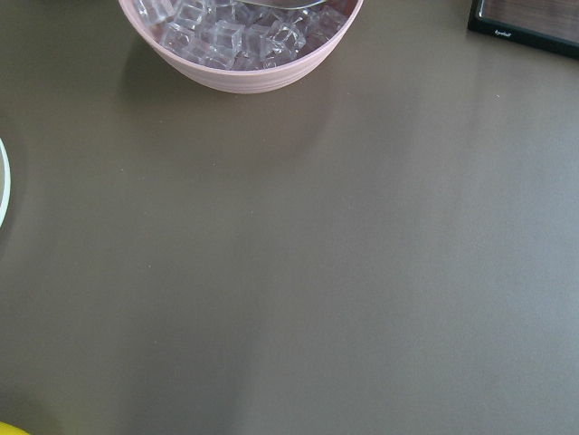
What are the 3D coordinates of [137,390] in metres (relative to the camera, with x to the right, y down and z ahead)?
(-0.126, 0.144, 0.345)

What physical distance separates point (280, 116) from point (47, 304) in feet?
0.87

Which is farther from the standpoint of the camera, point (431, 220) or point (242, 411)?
point (431, 220)

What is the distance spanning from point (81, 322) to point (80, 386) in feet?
0.17

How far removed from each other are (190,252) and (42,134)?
0.18 meters

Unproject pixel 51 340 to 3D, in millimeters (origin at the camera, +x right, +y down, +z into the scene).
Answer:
(-201, 104, 351)

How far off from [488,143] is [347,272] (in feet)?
0.61

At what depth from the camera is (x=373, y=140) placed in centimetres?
39.7

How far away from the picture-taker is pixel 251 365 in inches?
13.88

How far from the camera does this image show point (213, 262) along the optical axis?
0.37 metres

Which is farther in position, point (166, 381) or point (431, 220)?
point (431, 220)

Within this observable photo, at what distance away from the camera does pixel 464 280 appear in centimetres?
37.3

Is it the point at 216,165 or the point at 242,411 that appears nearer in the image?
the point at 242,411

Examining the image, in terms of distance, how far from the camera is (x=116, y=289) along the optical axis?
0.36 m

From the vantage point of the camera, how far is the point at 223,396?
34.7 centimetres

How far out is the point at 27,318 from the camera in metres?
0.35

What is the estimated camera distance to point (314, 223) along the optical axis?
1.243ft

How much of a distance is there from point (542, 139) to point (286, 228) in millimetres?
263

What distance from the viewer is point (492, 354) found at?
1.185 feet

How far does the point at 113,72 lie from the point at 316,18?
201mm

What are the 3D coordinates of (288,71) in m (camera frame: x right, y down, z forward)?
(-0.002, -0.107, 0.309)
